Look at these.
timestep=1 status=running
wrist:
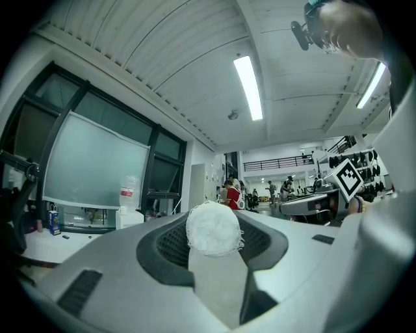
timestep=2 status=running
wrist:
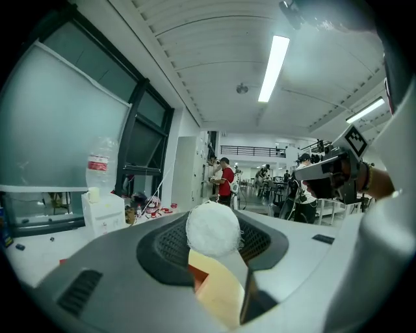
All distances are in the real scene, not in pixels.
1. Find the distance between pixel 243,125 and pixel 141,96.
About 277 cm.
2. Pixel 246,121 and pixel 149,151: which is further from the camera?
Pixel 246,121.
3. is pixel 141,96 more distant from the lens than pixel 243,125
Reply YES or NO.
NO.
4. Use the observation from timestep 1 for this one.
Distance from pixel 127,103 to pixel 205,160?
About 245 cm.
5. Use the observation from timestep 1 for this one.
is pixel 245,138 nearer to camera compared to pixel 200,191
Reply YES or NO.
NO.
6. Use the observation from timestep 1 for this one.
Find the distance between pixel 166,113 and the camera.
About 180 cm.
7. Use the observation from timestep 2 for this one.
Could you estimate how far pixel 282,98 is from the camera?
About 160 cm.
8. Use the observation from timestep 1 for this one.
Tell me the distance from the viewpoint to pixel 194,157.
About 258 cm.
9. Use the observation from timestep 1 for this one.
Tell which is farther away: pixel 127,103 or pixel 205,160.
Pixel 205,160.
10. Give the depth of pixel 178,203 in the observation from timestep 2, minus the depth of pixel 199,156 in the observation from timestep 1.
-100 cm.
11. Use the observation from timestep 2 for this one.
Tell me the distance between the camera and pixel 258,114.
About 240 cm.
